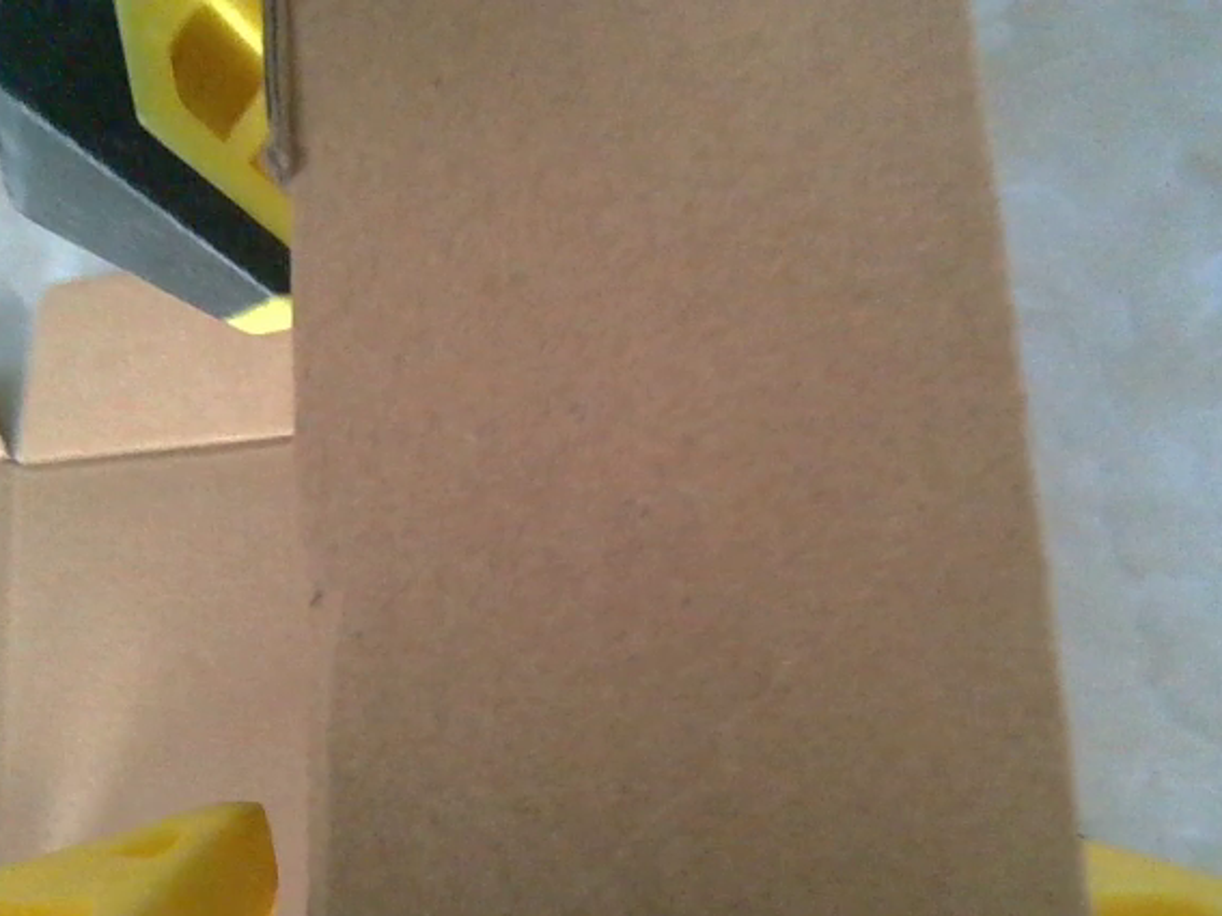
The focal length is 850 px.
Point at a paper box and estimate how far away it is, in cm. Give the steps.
Location: (692, 748)
Edge pixels: (308, 525), (1032, 509)
Span in the image = √((1032 − 308)² + (525 − 509)²) = 724 px
True span ≈ 5.0 cm
Depth = focal length × true span ÷ span in the image = 850 × 5.0 ÷ 724 = 5.9 cm
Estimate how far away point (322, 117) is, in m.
0.064
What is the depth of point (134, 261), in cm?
11.2
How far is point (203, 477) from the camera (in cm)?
23.1
